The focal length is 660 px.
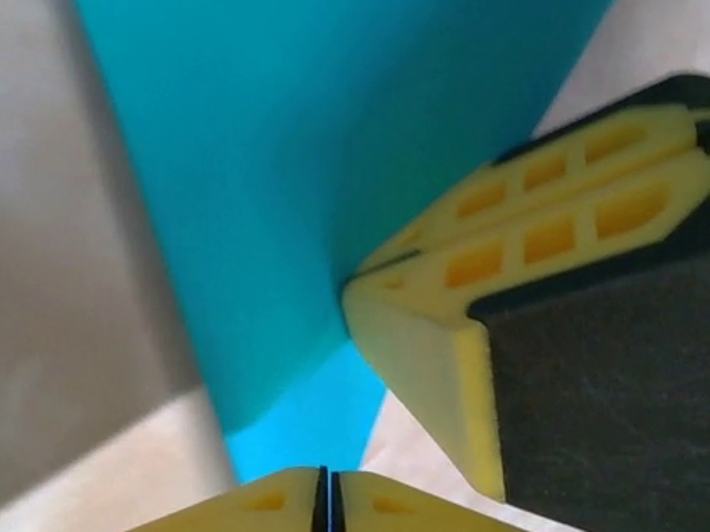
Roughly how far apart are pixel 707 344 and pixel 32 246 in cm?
8.7

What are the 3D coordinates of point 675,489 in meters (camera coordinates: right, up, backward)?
(0.043, -0.030, -0.091)

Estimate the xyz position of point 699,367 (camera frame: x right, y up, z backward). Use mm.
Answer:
(41, -12, -80)

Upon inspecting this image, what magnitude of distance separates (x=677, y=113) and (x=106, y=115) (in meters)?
0.086

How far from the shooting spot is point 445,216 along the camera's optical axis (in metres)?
0.121

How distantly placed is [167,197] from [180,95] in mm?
15

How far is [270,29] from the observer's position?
0.334ft

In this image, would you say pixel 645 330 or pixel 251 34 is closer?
pixel 645 330

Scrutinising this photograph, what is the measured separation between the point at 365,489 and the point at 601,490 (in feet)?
0.119

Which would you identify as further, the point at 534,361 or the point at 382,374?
the point at 382,374

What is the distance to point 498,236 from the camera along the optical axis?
0.102 metres

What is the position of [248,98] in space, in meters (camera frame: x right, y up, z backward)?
(-0.017, 0.026, -0.102)

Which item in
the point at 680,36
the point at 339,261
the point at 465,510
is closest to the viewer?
the point at 465,510

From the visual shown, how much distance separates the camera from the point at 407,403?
11.3 cm

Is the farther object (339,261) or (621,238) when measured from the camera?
(339,261)

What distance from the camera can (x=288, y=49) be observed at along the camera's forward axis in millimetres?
104

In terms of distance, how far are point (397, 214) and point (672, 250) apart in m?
0.057

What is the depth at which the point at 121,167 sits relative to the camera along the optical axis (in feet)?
0.307

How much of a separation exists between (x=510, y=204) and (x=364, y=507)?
0.182 ft

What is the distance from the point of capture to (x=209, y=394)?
0.365 feet

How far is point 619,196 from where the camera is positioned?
9.3 cm

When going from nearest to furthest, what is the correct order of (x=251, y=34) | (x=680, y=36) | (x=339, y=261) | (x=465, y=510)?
(x=465, y=510), (x=251, y=34), (x=339, y=261), (x=680, y=36)

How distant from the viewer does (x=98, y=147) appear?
0.298 ft
